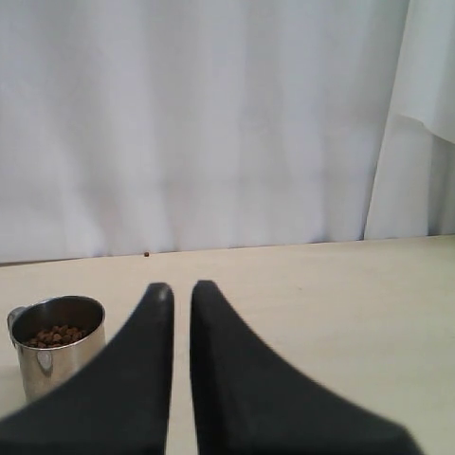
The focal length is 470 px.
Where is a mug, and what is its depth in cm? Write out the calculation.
Location: (45, 367)
Edge pixels: (18, 355), (103, 333)
Size in pixels = √((103 − 18)² + (355 − 333)²) = 88 px
Real size ≈ 7.3 cm
Distance = focal length × real size ÷ size in pixels = 470 × 7.3 ÷ 88 = 39.0 cm
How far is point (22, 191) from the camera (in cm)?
67.9
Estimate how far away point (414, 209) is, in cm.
74.7
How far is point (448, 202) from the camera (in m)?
0.75
